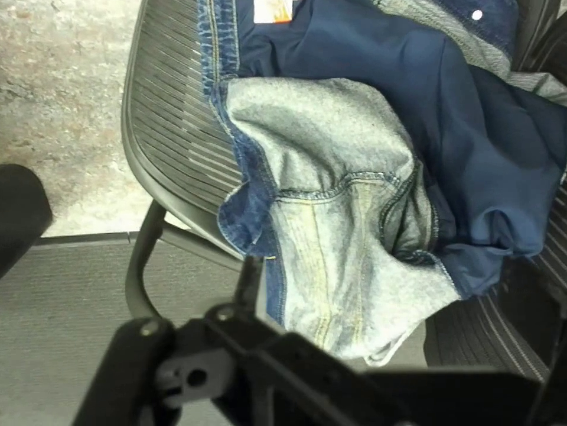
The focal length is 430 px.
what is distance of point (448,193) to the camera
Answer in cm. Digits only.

35.9

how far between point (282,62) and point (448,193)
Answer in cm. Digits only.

19.6

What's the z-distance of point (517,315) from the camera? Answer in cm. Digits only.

14.3

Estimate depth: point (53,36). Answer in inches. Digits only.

38.3

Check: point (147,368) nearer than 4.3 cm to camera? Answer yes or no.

No.

